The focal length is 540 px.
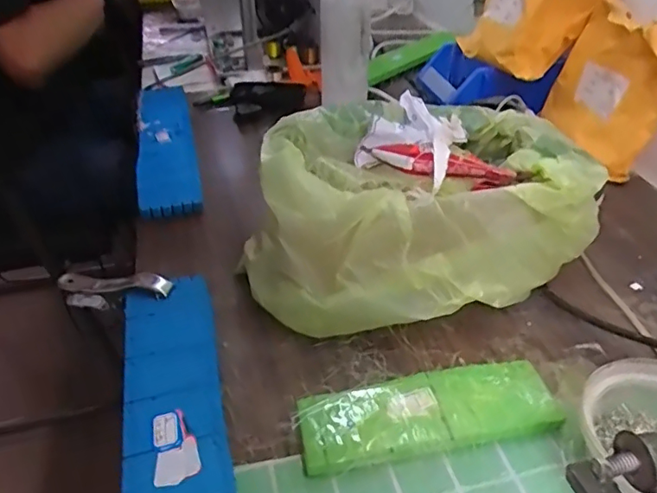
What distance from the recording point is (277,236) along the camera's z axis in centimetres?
42.5

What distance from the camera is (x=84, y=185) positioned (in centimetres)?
94.4

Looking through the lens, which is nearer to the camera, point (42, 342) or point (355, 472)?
point (355, 472)

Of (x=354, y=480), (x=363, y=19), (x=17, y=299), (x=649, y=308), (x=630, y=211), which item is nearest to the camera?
(x=354, y=480)

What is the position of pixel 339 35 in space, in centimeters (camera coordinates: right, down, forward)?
(1.3, -25.8, 66.5)

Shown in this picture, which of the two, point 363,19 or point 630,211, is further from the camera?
point 363,19

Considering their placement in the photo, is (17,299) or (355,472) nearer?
(355,472)

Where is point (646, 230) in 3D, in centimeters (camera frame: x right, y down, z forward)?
(33.7, -1.7, 57.5)

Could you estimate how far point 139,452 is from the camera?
1.175 ft

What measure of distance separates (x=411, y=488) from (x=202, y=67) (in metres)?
0.735

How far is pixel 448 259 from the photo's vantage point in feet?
1.440

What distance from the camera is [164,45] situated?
105.4 centimetres

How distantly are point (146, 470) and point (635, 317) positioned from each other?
16.00 inches

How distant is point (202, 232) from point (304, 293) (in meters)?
0.224

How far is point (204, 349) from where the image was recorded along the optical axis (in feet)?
1.395

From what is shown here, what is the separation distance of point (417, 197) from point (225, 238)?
0.873ft

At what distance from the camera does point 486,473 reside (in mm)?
353

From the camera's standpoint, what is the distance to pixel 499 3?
708 millimetres

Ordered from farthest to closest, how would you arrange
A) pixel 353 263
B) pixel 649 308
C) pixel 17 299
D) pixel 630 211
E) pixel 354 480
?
pixel 17 299
pixel 630 211
pixel 649 308
pixel 353 263
pixel 354 480

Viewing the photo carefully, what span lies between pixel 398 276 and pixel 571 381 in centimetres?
14.5

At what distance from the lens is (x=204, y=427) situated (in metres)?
0.371

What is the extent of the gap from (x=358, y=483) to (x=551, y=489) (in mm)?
123

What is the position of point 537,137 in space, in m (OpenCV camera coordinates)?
(0.186, -0.097, 0.483)
